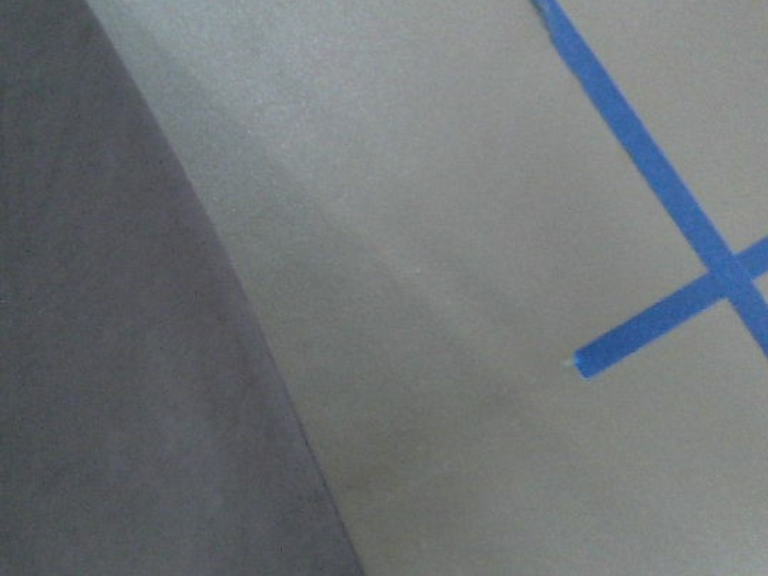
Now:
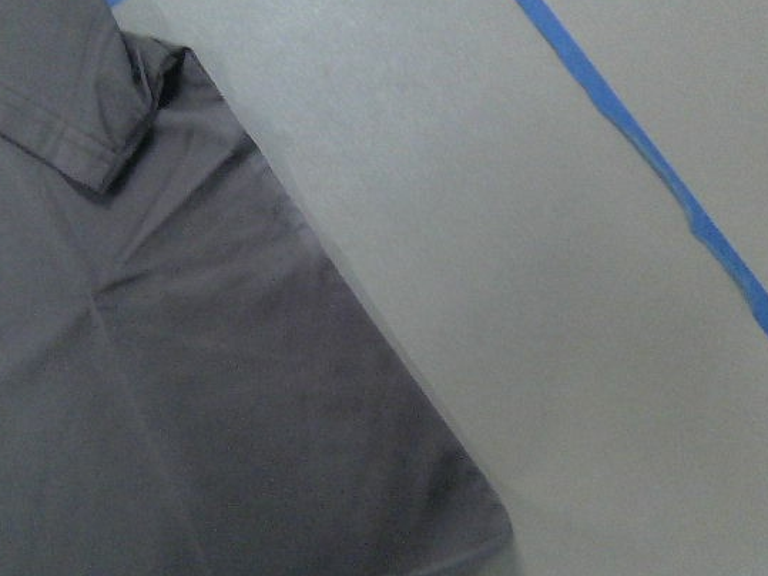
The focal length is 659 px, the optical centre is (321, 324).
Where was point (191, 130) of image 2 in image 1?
out of view
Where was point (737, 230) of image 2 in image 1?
out of view
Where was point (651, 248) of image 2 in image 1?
out of view
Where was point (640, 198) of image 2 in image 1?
out of view
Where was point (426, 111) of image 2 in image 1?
out of view
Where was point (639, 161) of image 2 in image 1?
out of view
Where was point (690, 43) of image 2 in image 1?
out of view
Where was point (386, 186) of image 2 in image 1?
out of view
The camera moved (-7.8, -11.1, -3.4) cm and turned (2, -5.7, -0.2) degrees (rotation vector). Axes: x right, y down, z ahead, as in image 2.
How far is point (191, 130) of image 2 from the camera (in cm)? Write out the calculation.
In image 1: out of view, so can't triangulate
Depth ≈ 31.3 cm
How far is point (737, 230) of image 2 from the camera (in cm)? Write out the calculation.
In image 1: out of view, so can't triangulate
Depth ≈ 27.1 cm
